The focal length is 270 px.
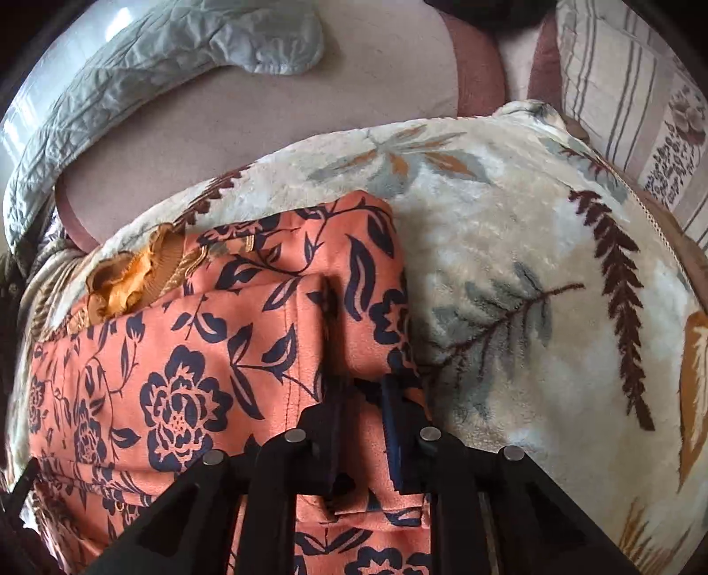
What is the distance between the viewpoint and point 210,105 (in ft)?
0.698

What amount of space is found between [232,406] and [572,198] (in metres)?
0.293

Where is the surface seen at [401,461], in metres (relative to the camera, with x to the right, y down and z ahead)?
(0.013, 0.045, 0.072)

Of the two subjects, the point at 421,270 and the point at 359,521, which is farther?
the point at 421,270

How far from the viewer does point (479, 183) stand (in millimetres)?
189

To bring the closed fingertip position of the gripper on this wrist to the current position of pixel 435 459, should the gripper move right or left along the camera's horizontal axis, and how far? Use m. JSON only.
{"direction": "right", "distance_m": 0.021}

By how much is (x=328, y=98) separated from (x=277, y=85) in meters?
0.063

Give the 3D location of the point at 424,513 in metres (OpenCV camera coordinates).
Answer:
(0.027, 0.083, 0.087)

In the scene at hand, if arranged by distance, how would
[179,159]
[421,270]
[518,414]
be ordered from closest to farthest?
[518,414], [421,270], [179,159]

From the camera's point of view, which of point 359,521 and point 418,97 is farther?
point 418,97

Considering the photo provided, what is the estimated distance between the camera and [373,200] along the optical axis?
15.3cm

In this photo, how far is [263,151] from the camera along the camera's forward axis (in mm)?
285

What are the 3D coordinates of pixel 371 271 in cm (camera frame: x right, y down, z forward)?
(0.6, -2.0, 13.3)

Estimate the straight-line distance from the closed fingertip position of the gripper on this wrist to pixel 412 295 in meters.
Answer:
0.057

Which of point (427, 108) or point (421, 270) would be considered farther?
point (427, 108)

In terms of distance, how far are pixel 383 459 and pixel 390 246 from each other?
4.05 inches

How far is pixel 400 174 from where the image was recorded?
0.207 m

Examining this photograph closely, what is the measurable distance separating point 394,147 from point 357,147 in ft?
0.124

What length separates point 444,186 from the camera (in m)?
0.191

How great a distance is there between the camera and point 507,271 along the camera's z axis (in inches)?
5.83

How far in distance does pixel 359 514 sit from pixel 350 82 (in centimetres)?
37.8

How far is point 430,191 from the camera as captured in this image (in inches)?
7.48

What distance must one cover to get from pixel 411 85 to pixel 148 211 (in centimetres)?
38.4

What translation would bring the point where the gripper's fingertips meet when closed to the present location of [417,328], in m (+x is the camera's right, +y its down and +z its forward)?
(0.029, -0.028, 0.010)

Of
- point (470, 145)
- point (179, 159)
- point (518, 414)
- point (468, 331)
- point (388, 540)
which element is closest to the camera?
point (388, 540)

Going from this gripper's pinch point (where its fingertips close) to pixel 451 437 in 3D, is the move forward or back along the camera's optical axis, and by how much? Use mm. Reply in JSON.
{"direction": "back", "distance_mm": 53}

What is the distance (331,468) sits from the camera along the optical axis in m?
0.070
